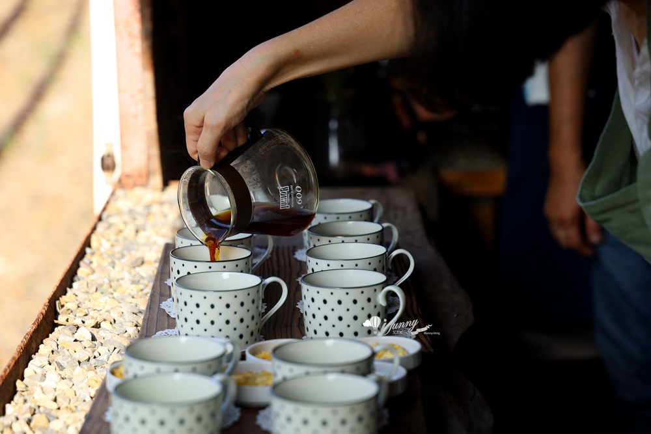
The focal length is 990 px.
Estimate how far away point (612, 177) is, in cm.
105.9
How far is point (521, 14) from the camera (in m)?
0.75
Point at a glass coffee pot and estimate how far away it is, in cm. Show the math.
Position in the image: (251, 190)
Opposite edges: (181, 213), (314, 170)
Apparent size = sqrt((314 - 181)^2 + (213 - 170)^2) = 140 px
Real size: about 14.4 cm
Distance from the camera = focal length * real size / apparent size = 990 * 14.4 / 140 = 101.8 cm
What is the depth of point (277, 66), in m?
0.95
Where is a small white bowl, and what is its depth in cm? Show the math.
Position in the image: (403, 343)
Opposite edges: (359, 338), (421, 358)
Apparent size = sqrt((421 - 359)^2 + (358 - 338)^2) = 65 px
Real size: about 5.3 cm
Distance from the camera = focal length * real size / apparent size = 990 * 5.3 / 65 = 80.7 cm
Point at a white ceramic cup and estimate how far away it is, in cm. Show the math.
Position in the image: (326, 358)
Opposite edges: (271, 360), (399, 356)
Apparent size = sqrt((399 - 271)^2 + (360 - 356)^2) = 128 px
Real size: about 9.8 cm
Distance from the camera = focal length * real size / apparent size = 990 * 9.8 / 128 = 75.8 cm
